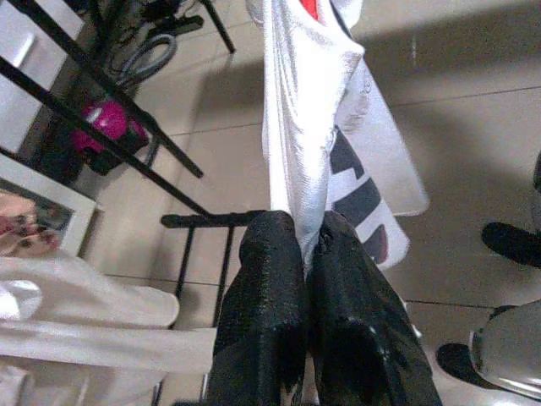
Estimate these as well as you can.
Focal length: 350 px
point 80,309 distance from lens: 53.2cm
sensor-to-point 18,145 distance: 98.5cm
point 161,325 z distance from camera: 68.6cm
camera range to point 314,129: 7.5cm
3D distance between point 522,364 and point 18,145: 122.0cm
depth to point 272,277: 6.3cm
